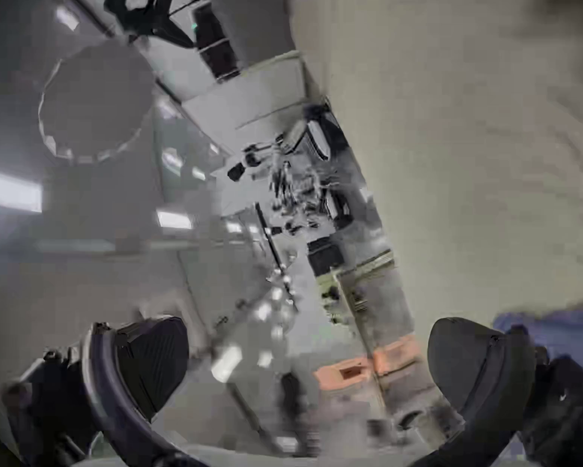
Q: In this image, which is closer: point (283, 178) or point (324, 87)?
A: Point (324, 87).
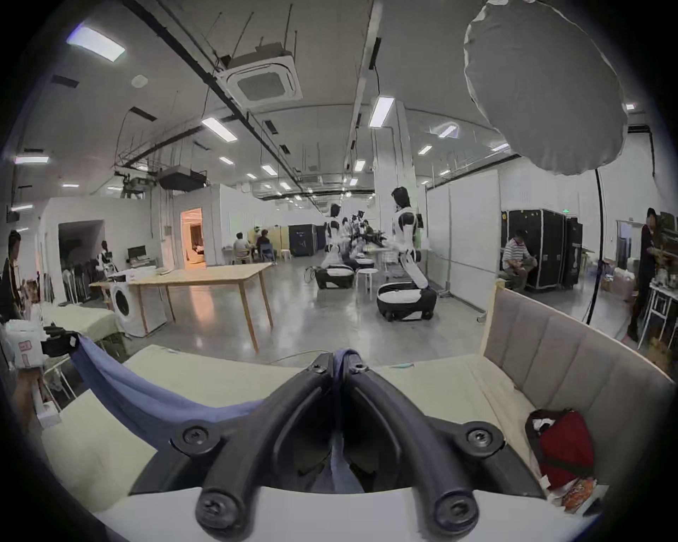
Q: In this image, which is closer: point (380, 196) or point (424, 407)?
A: Point (424, 407).
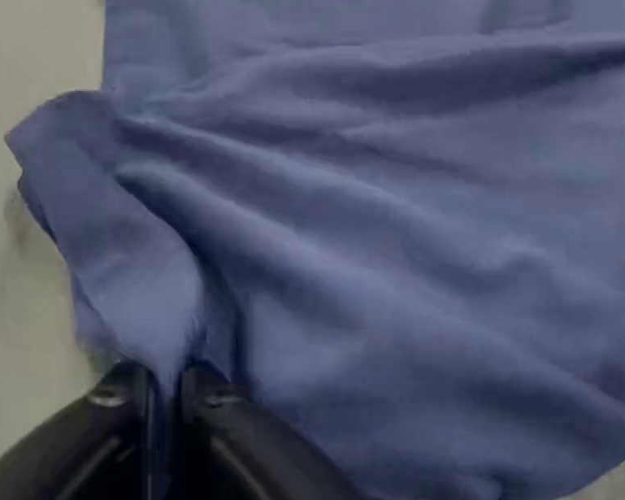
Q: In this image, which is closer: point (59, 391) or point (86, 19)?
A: Point (59, 391).
